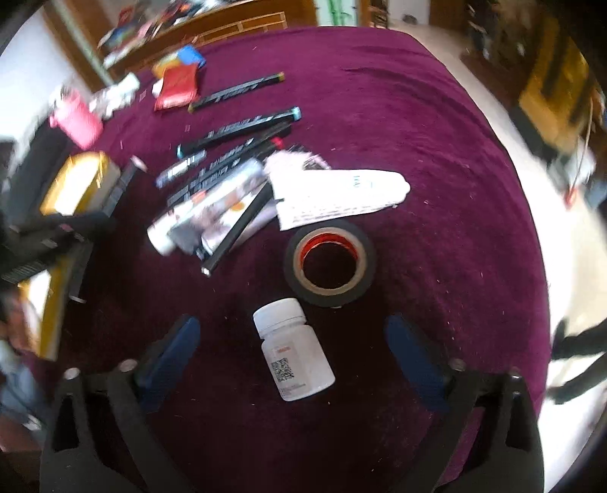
| the purple cloth at <460, 266> camera distance | 14 centimeters |
| the tape roll at <338, 231> measured width | 6 centimeters |
| the tape roll at <338, 231> ↔ the purple cloth at <460, 266> distance | 10 centimeters |
